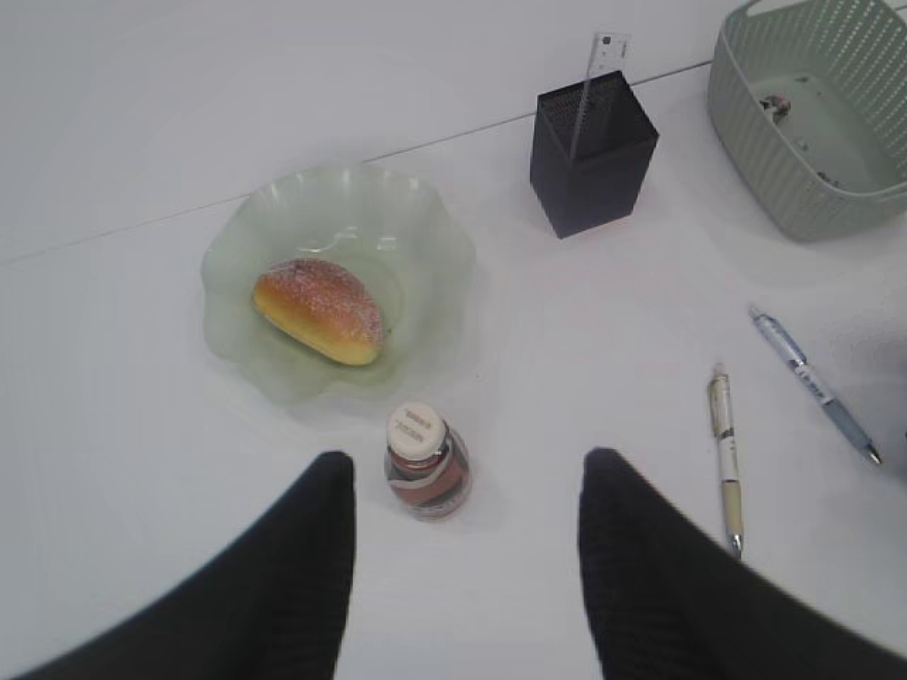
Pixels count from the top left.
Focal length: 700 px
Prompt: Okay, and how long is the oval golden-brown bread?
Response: Approx. 106mm

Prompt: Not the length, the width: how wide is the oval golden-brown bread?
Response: Approx. 68mm

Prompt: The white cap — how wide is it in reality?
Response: Approx. 31mm

